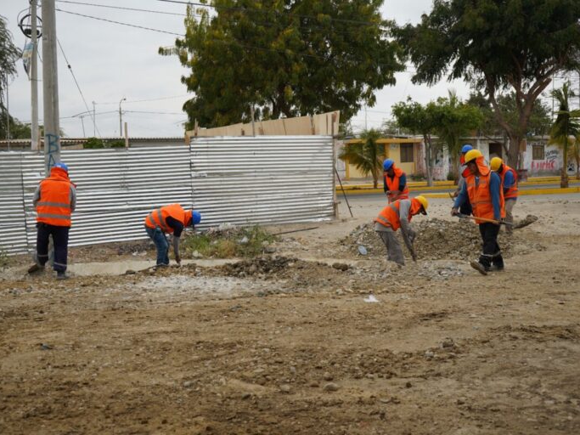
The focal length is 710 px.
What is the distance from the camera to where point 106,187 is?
43.5 ft

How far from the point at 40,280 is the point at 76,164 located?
3480 millimetres

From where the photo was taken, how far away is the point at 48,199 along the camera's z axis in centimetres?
1008

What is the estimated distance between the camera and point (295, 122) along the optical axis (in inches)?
696

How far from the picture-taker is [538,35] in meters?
27.3

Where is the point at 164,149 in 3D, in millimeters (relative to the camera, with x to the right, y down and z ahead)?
(-2501, -1343, 14082)

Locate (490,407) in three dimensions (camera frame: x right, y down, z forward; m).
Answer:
(1.22, 1.16, 4.34)

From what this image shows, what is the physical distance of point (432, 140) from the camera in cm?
4492

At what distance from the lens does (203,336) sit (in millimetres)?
6261

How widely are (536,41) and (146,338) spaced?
25.1m

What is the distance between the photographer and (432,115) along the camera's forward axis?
32.6 meters

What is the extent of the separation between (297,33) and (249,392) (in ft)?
86.0

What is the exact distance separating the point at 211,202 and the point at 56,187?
4.87 metres

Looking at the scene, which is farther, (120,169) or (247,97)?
(247,97)

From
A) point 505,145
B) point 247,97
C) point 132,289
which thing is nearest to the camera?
point 132,289

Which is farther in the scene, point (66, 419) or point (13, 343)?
point (13, 343)

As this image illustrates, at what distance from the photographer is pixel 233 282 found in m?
9.45

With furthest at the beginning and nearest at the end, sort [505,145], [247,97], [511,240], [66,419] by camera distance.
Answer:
[505,145], [247,97], [511,240], [66,419]

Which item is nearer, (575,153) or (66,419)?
(66,419)

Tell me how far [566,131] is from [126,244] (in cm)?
1863

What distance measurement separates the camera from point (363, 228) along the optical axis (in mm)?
13736

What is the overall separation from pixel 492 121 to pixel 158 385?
47.0 meters

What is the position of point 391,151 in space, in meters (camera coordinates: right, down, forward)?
(6.61, -4.31, 46.48)
